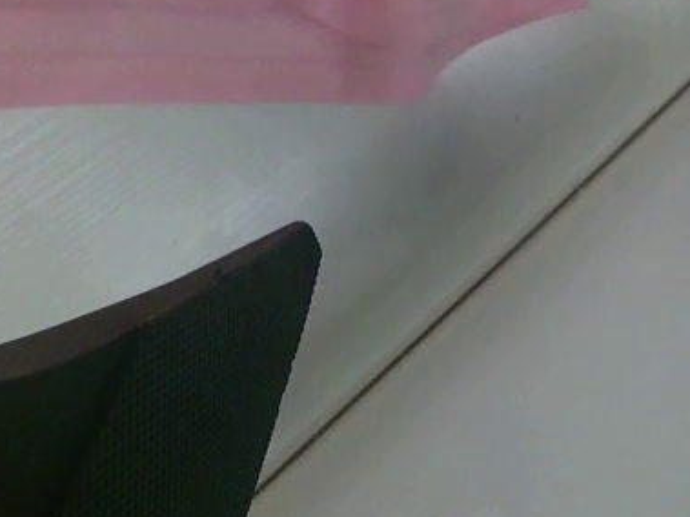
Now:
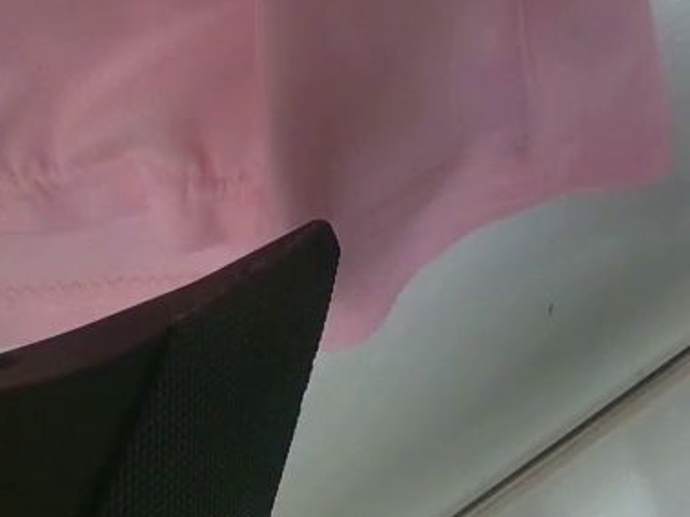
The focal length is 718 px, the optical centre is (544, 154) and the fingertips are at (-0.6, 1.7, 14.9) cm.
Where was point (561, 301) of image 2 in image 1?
[525, 111]
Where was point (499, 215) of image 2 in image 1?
[492, 33]
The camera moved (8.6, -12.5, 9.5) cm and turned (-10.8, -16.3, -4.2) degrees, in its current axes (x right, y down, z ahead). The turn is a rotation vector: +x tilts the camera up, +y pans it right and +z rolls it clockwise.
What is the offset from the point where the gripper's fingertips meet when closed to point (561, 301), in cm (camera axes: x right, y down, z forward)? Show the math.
Match in image 1: (525, 111)
Lens distortion: small
With the camera's turn undone = (525, 111) rotated by (10.8, 16.3, 4.2) degrees = (745, -26)
Disparity in y = -26 − 301 = -327 px
Pixels from centre = -26 − 154 = -180 px
Depth = (focal length × move down − pixels from centre × move ahead) / disparity = (718 × (-12.5) − (-180) × 9.5) / (-327) = (-8975 − (-1710)) / (-327) = -7265 / (-327) = 22.2 cm
Right of the camera = (x − centre x) × depth / focal length = (561 − 544) × 22.2 / 718 = 0.5 cm
Down from the camera = (y − centre y) × depth / focal length = (301 − 154) × 22.2 / 718 = 4.5 cm
Offset = (right, down, depth) − fingertips = (0.5, 4.5, 22.2) − (-0.6, 1.7, 14.9) = (1.1, 2.8, 7.3) cm
Between the fingers? no
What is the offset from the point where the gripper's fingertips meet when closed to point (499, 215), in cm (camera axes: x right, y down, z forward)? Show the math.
Match in image 1: (492, 33)
Lens distortion: small
With the camera's turn undone = (492, 33) rotated by (10.8, 16.3, 4.2) degrees = (717, -114)
Disparity in y = -114 − 215 = -329 px
Pixels from centre = -114 − 154 = -268 px
Depth = (focal length × move down − pixels from centre × move ahead) / disparity = (718 × (-12.5) − (-268) × 9.5) / (-329) = (-8975 − (-2546)) / (-329) = -6429 / (-329) = 19.5 cm
Right of the camera = (x − centre x) × depth / focal length = (499 − 544) × 19.5 / 718 = -1.2 cm
Down from the camera = (y − centre y) × depth / focal length = (215 − 154) × 19.5 / 718 = 1.7 cm
Offset = (right, down, depth) − fingertips = (-1.2, 1.7, 19.5) − (-0.6, 1.7, 14.9) = (-0.6, 0.0, 4.6) cm
Between the fingers? no
